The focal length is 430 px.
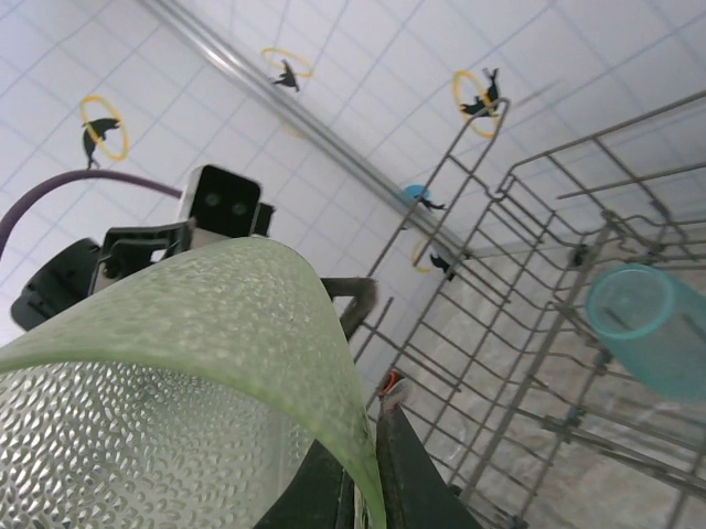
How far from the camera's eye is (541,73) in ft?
1.504

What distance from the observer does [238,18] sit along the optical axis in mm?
681

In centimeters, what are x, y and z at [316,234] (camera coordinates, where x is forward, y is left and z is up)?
(83.3, 7.9, 5.9)

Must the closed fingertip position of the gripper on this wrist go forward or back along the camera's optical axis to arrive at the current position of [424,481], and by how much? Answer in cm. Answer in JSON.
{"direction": "back", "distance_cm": 3.5}

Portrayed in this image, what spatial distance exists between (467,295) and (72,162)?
0.705 metres

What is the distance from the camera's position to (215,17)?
0.713 meters

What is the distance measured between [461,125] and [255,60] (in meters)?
0.398

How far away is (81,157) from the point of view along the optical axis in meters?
0.709

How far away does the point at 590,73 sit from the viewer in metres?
0.425

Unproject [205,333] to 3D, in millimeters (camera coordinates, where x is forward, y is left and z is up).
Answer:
(74, 26, -12)

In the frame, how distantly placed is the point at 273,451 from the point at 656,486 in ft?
1.124

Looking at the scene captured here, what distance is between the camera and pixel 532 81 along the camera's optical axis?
47.3 cm

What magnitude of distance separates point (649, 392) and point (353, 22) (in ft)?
1.742

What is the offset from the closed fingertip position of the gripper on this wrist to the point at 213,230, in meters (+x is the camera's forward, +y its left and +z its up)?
(0.174, 0.092, 0.056)

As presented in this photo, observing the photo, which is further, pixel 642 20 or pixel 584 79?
pixel 584 79

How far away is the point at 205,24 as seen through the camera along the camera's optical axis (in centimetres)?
75.0

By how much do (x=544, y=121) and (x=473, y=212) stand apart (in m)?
0.275

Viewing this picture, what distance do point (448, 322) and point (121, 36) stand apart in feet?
2.475

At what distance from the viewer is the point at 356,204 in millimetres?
862

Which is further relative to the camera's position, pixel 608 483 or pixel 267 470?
pixel 608 483

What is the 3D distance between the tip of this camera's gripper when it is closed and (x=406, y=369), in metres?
0.707

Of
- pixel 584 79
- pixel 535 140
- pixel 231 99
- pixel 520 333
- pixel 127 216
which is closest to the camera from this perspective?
pixel 584 79

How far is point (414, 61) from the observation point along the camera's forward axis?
54.9cm

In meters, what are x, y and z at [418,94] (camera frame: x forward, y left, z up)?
(0.597, -0.085, 0.237)

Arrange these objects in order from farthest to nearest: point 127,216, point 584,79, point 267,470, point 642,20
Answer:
1. point 127,216
2. point 584,79
3. point 642,20
4. point 267,470

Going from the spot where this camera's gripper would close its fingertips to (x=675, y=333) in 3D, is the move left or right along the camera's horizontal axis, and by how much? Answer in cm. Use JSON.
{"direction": "right", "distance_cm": 19.5}

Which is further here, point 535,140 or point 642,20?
point 535,140
